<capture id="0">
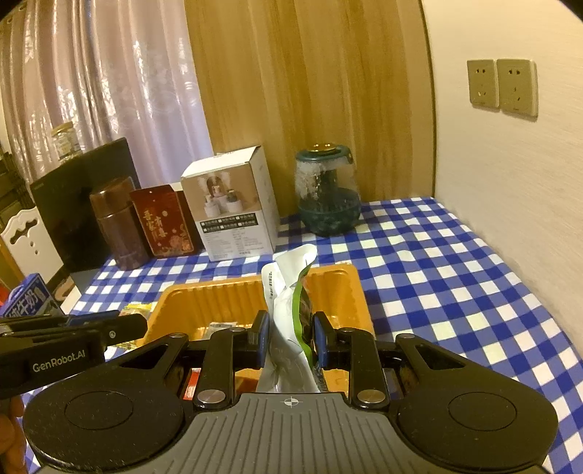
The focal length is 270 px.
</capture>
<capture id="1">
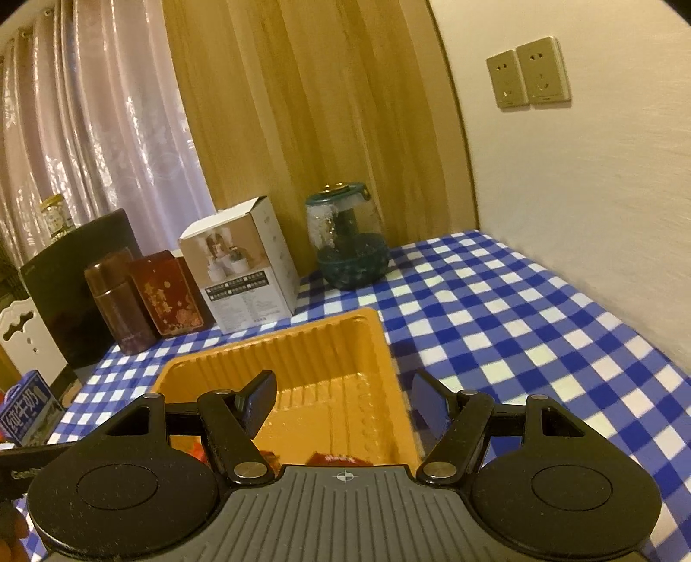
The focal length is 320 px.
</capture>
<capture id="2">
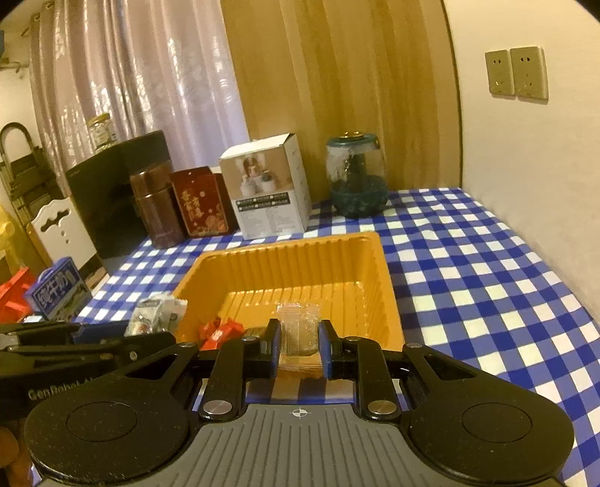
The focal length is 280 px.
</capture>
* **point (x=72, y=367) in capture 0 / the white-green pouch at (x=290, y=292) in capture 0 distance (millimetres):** 120
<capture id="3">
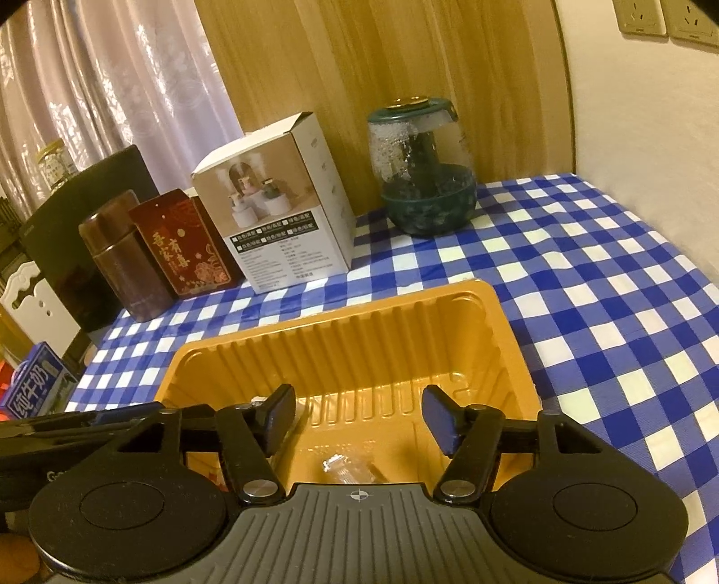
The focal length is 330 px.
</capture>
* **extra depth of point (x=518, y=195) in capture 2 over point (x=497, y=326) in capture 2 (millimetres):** 121
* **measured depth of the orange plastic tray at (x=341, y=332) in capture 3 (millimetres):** 251
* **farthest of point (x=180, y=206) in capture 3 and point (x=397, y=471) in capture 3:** point (x=180, y=206) in capture 3
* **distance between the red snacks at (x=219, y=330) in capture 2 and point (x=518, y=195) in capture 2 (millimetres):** 545
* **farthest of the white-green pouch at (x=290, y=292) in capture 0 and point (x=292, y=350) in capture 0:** white-green pouch at (x=290, y=292) in capture 0
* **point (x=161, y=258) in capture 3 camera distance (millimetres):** 433
